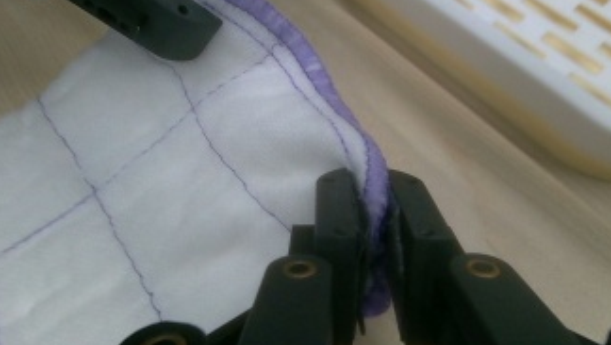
Quick one: depth of the purple hem at [376, 197]?
0.090 meters

Please estimate how far the purple hem at [376, 197] lies from pixel [338, 247].
0.021 meters

Tell me the distance from the viewpoint to pixel [579, 197].
0.128 meters

